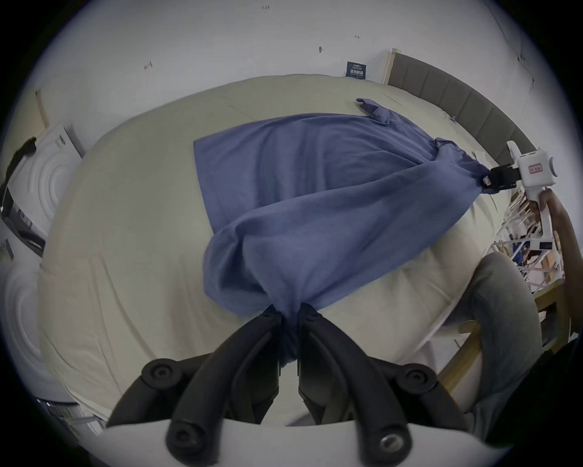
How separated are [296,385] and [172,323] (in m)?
0.137

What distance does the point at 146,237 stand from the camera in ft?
0.595

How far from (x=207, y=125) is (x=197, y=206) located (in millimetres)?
261

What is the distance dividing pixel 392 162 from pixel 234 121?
1.125 ft

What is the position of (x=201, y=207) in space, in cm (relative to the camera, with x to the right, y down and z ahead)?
(-12.0, -3.6, 20.6)

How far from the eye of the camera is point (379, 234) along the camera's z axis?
17.4 cm

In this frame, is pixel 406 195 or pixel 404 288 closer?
pixel 404 288

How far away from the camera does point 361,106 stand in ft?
1.346

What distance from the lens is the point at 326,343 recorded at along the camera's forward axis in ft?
0.219

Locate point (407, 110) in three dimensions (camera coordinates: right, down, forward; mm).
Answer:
(475, -508, 482)

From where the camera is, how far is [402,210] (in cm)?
18.3

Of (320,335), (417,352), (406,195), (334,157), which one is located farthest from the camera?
(334,157)

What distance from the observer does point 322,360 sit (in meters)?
0.061

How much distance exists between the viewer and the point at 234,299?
134 mm

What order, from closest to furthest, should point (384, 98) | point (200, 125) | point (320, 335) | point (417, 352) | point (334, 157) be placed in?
point (320, 335), point (417, 352), point (334, 157), point (200, 125), point (384, 98)

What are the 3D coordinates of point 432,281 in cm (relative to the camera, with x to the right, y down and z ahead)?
(17.8, 5.9, 16.6)

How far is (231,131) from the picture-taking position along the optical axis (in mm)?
287

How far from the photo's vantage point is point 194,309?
0.479 ft

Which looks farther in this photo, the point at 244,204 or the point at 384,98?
the point at 384,98

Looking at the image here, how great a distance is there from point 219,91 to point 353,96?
1.790ft

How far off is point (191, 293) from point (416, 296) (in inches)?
9.79

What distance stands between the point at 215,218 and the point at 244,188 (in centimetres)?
5.6
